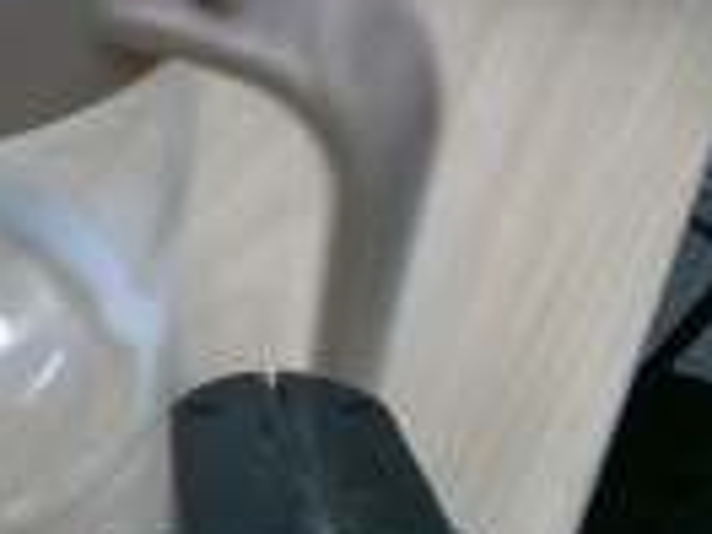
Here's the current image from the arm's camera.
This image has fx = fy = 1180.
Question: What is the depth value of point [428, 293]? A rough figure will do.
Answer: 22 centimetres.

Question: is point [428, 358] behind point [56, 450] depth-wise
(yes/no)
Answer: Yes.

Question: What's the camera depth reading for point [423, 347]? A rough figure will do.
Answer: 21 centimetres.

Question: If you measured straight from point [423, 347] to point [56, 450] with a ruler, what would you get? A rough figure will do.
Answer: 7 centimetres.

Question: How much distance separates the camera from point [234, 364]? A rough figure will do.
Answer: 19 centimetres.

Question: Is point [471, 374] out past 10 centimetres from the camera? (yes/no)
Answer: Yes.

